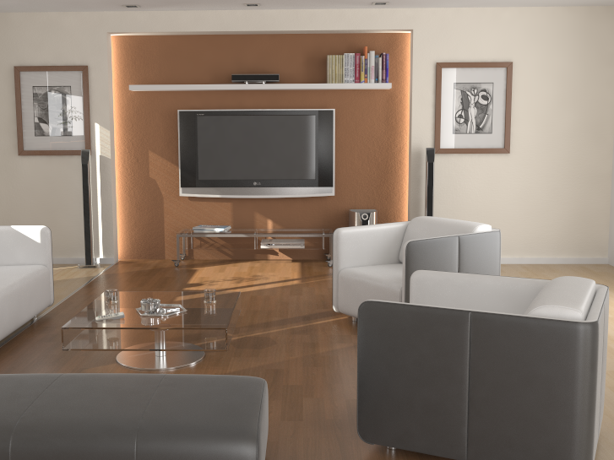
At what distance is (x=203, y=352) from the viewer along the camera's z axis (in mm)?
4544

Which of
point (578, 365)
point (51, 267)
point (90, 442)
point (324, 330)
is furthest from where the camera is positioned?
point (51, 267)

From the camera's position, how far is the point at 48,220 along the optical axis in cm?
752

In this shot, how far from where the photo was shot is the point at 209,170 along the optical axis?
762 centimetres

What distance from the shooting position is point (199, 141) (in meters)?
7.58

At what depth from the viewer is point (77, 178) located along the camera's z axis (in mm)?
7467

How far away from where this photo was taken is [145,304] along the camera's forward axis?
4.29 metres

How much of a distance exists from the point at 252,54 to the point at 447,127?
6.85 feet

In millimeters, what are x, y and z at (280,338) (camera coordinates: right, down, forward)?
(-172, 706, 4899)

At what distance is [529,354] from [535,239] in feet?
16.4

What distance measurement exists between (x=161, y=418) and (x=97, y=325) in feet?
5.06

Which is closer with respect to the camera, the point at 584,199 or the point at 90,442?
the point at 90,442

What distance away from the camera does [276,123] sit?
7565mm

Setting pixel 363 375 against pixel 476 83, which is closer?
pixel 363 375

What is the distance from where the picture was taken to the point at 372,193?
776cm

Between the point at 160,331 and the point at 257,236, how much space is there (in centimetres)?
306

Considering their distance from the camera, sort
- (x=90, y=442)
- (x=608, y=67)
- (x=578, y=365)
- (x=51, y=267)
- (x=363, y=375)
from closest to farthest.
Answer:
(x=90, y=442)
(x=578, y=365)
(x=363, y=375)
(x=51, y=267)
(x=608, y=67)

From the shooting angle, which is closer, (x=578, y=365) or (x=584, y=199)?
(x=578, y=365)

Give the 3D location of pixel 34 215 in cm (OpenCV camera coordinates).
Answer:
(-277, -15, 751)

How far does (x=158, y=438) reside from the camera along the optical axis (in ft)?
8.41

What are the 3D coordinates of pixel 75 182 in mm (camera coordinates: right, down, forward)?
(-2337, -477, 7473)

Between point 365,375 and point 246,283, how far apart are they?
3.60m

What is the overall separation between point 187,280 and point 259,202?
140 centimetres
